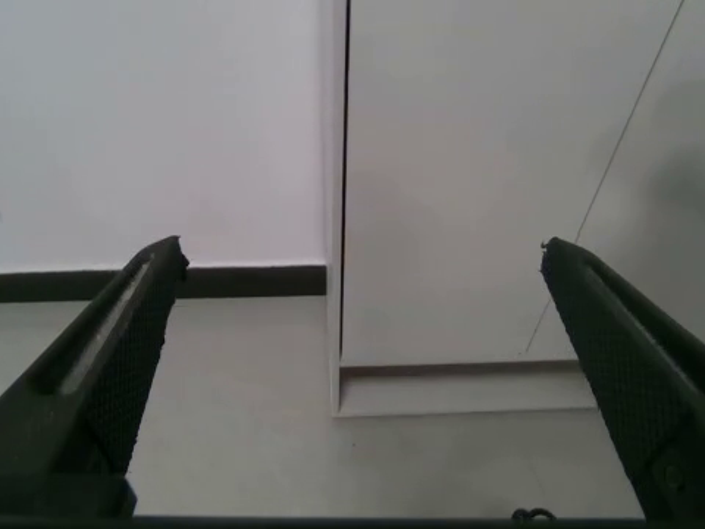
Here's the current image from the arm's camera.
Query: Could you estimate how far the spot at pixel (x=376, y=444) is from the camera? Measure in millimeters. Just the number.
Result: 723
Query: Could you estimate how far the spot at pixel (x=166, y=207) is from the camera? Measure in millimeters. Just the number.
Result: 779
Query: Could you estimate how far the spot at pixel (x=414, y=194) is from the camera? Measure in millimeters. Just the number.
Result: 474
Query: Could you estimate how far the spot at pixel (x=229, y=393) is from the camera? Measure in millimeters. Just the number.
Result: 765
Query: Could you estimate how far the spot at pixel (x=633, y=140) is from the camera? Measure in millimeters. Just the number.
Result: 460
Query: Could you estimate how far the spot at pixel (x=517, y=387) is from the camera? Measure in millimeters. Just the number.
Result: 788
